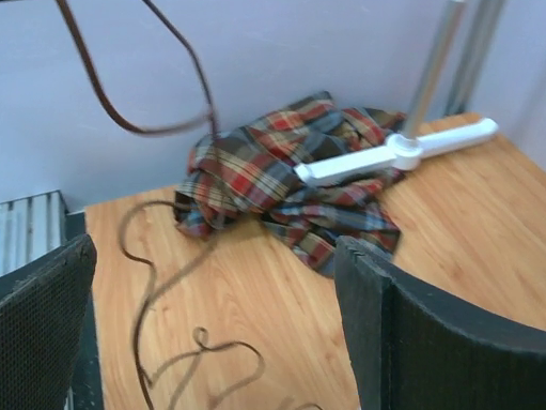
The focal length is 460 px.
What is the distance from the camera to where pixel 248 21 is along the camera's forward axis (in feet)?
2.068

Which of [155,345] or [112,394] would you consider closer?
[112,394]

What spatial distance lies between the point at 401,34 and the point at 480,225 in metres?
0.319

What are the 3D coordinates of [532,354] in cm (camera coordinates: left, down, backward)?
(-2.9, 1.7, -5.5)

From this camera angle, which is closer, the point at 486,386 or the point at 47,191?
the point at 486,386

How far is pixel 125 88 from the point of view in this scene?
635 mm

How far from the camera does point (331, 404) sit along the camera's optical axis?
0.508m

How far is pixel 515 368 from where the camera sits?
0.189 ft

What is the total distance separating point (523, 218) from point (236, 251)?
41.3 cm

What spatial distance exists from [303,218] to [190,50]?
0.916 ft

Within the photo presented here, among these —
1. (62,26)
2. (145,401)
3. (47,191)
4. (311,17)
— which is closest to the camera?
(145,401)

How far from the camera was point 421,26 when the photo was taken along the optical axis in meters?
0.744

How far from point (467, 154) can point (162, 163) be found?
503 millimetres

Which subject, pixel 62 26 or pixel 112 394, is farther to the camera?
pixel 62 26

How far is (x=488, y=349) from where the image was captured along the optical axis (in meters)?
0.064

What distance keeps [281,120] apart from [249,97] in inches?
2.48

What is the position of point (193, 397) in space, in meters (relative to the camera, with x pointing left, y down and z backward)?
(0.088, 0.212, -0.507)

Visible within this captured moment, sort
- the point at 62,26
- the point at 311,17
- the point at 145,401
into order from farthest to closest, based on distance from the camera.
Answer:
the point at 311,17 > the point at 62,26 > the point at 145,401

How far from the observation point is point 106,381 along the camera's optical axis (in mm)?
516

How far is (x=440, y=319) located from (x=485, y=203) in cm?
68.6

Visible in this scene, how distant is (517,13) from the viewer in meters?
0.716

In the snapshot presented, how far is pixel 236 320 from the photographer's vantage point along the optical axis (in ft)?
1.873

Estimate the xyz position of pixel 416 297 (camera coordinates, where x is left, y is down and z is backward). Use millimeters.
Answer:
(-28, 18, -96)
